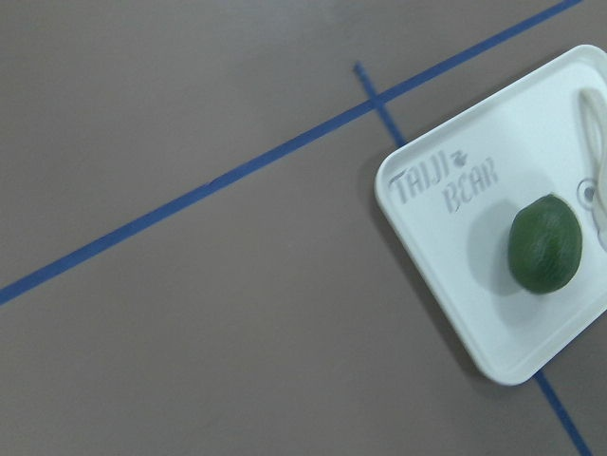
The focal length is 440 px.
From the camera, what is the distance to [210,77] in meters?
0.36

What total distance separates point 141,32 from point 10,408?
29.5 cm

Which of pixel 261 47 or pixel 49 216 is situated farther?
pixel 261 47

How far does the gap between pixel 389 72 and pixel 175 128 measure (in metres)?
0.20

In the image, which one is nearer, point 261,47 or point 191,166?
point 191,166

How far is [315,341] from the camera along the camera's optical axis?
0.35 metres

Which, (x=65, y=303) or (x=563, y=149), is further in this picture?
(x=563, y=149)

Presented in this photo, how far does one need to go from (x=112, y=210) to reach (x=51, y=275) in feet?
0.20

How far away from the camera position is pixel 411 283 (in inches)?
14.72

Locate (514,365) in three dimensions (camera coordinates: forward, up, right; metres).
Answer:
(0.379, -0.116, 0.181)

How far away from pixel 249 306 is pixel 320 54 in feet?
0.75

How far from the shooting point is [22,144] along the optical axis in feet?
1.06

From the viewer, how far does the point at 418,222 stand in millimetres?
382

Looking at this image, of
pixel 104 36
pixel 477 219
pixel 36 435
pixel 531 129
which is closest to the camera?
pixel 36 435

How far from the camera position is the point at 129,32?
356mm

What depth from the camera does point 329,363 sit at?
348 mm

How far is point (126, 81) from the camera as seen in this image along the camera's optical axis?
0.35 m

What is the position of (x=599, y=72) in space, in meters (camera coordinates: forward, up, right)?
(0.460, 0.166, 0.311)

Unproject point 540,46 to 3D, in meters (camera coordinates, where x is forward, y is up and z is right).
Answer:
(0.451, 0.189, 0.242)

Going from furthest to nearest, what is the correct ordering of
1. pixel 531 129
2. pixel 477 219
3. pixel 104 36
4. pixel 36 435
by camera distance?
pixel 531 129
pixel 477 219
pixel 104 36
pixel 36 435

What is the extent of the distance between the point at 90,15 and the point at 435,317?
1.230 feet

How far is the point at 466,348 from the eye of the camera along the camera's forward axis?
0.37m

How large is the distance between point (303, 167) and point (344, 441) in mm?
220
